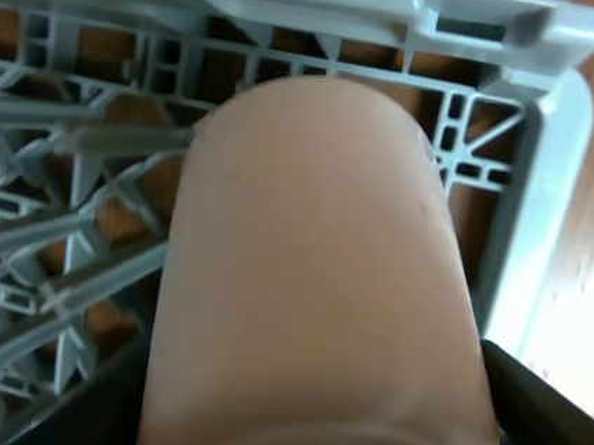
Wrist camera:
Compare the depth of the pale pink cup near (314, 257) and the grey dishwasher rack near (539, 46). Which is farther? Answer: grey dishwasher rack
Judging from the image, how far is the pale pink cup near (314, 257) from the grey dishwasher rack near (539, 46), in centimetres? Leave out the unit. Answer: 8.3
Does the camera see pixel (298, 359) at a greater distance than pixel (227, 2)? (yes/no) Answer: no
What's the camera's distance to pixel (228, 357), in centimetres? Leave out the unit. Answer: 6.8
